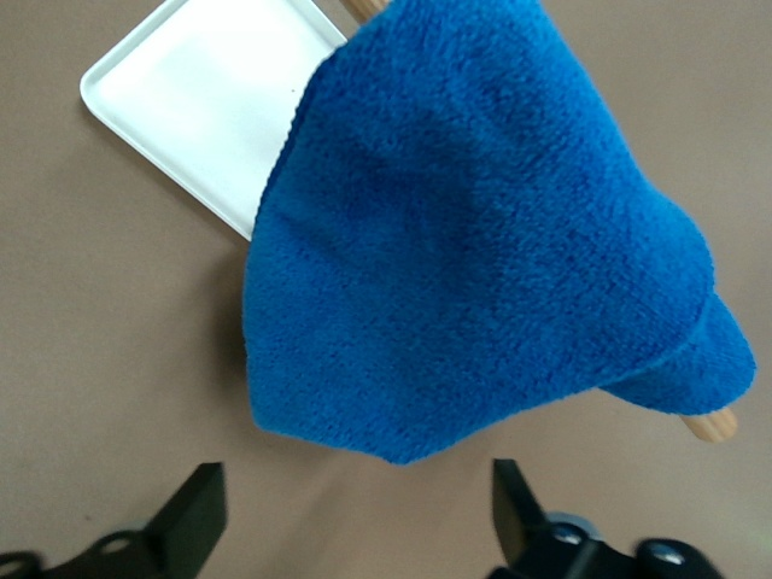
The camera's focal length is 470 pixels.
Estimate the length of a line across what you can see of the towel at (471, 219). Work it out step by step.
True span ≈ 11.8 cm
Edge pixels: (247, 257), (654, 189)
Span in pixels = √((654 − 247)² + (257 − 189)²) = 413 px
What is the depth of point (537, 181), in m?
0.104
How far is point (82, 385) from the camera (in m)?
0.184
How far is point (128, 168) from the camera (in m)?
0.192
